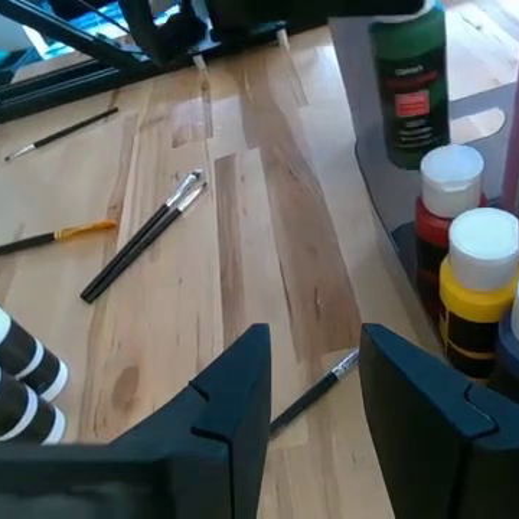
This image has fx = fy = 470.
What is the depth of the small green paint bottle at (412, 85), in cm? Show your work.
Real size ≈ 3.1 cm
Opposite edges: (379, 91), (446, 81)
Size in the image = √((446 - 379)² + (91 - 81)²) = 68 px
Distance from the camera = focal length · real size / size in the image = 470 · 3.1 / 68 = 21.4 cm
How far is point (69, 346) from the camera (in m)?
0.327
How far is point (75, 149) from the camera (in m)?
0.517
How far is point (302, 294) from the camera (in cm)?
30.9
